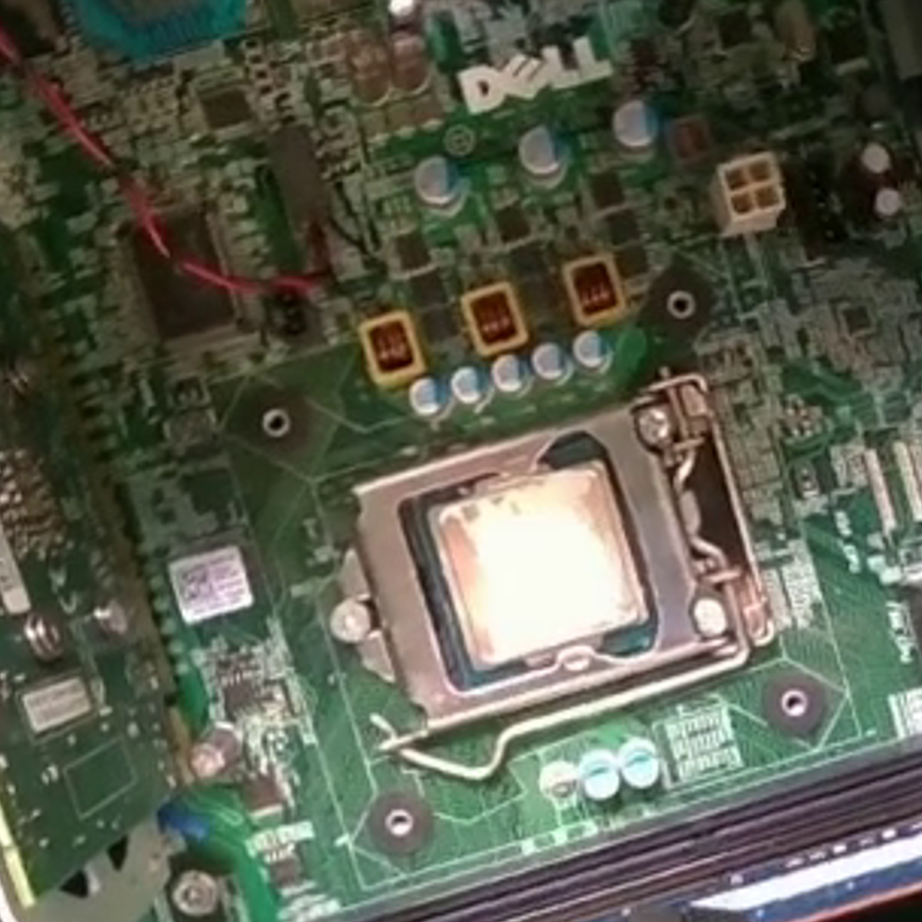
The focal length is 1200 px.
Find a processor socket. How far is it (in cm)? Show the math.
Location: (556, 565)
Endpoints: (351, 640), (737, 511)
Size in pixels = sqrt((737 - 351)^2 + (640 - 511)^2) = 407 px
True size ≈ 7.3 cm
Distance from the camera = focal length * true size / size in pixels = 1200 * 7.3 / 407 = 21.5 cm
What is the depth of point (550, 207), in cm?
21.3
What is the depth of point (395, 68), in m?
0.211
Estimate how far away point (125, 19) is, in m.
0.197
